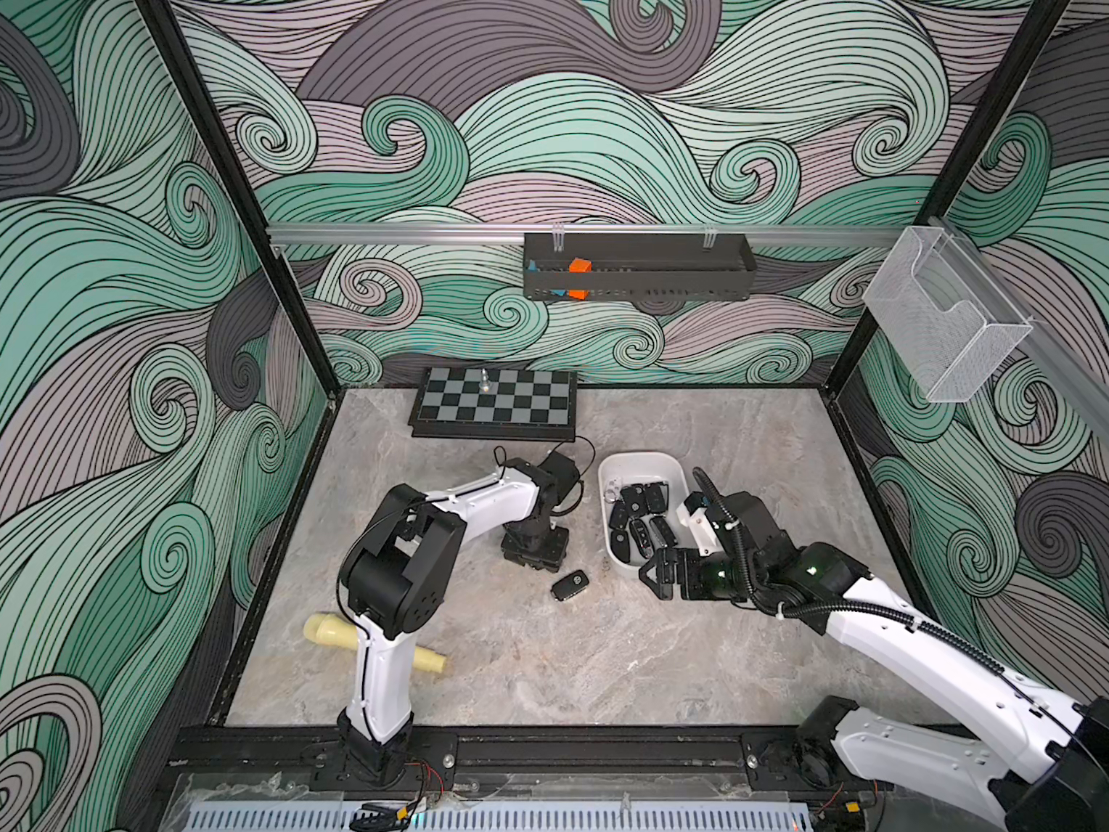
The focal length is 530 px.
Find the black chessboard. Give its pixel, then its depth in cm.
(451, 403), 116.8 cm
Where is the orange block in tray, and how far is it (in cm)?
(577, 265), 88.0 cm
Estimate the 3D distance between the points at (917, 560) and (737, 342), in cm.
55.8
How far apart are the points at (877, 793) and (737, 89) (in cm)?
103.0
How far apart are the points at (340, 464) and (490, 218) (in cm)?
57.8
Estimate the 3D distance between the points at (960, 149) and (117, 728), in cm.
148.3
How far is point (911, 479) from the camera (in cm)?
101.5
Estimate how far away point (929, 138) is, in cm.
85.9
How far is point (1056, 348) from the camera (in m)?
0.70
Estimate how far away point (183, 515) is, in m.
0.79
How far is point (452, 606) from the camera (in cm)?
91.1
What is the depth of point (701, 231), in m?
0.95
